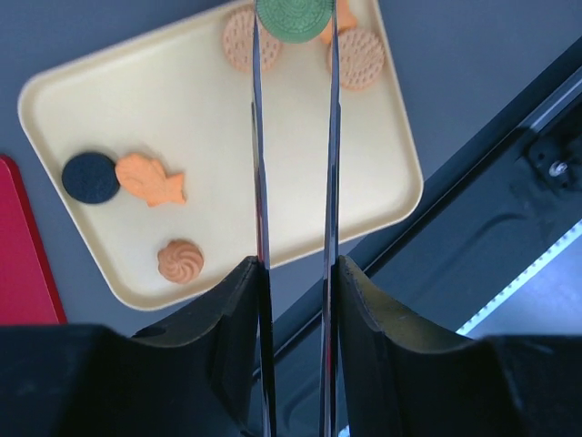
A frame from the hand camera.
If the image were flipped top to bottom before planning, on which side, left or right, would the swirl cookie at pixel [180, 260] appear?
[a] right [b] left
b
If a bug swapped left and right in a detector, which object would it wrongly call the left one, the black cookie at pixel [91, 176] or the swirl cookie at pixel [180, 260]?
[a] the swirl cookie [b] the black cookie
a
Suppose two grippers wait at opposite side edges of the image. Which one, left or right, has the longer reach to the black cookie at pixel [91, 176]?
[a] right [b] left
a
